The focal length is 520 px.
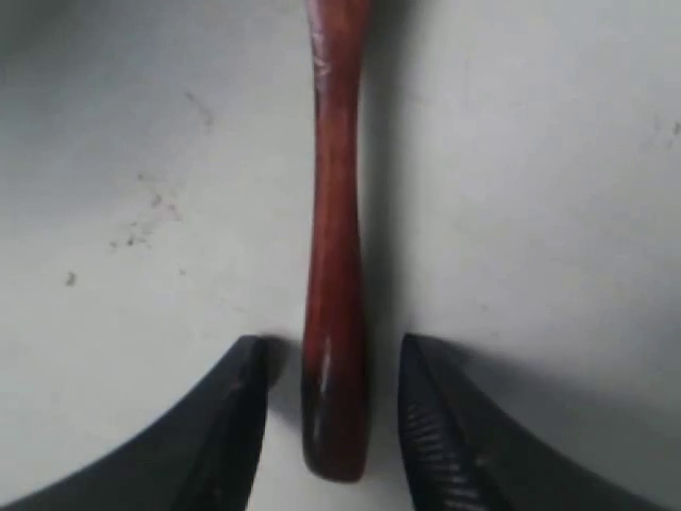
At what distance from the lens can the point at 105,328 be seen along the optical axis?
0.423ft

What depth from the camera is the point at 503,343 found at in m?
0.121

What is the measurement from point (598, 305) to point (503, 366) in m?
0.025

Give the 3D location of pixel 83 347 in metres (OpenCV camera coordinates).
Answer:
(-0.063, 0.028, 0.131)

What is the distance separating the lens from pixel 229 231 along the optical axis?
4.62 inches

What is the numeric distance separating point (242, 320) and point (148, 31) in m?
0.066

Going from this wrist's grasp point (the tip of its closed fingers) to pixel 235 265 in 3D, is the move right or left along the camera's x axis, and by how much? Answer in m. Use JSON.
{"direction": "left", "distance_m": 0.023}

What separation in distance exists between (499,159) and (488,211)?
1.1 cm

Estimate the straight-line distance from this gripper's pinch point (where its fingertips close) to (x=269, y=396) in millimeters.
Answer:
22

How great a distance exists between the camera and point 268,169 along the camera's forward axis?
0.112 meters

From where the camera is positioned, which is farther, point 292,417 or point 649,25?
point 292,417

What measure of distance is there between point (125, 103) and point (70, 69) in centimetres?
1.2

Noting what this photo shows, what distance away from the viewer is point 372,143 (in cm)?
10.8

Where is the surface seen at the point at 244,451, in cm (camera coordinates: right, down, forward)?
(-1.7, 3.8, 9.2)

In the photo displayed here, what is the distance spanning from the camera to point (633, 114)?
10.1cm

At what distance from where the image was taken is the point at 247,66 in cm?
10.5

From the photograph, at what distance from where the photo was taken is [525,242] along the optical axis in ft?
0.368

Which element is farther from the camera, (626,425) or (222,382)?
(626,425)

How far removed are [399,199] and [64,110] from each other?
0.073 m

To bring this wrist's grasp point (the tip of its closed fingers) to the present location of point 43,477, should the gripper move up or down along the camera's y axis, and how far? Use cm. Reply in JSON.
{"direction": "down", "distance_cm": 3.6}

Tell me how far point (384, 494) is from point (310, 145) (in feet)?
0.308

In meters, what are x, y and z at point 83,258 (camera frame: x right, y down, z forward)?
(-0.059, 0.006, 0.123)

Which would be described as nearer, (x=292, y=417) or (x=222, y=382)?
(x=222, y=382)

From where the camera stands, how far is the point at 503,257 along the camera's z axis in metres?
0.114

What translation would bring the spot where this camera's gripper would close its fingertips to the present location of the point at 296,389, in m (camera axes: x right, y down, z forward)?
(-0.010, 0.007, 0.010)
